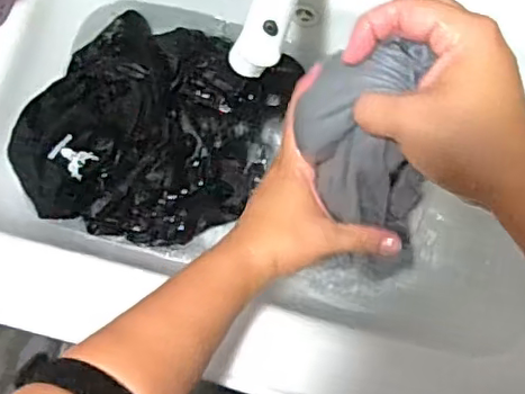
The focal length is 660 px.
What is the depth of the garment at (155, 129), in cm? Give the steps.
Edges: (31, 98), (265, 171)
Actual size: about 23.8 cm
Size in pixels = sqrt((265 - 31)^2 + (171 - 98)^2) = 245 px
Distance from the camera = focal length * actual size / size in pixels = 660 * 23.8 / 245 = 64.1 cm
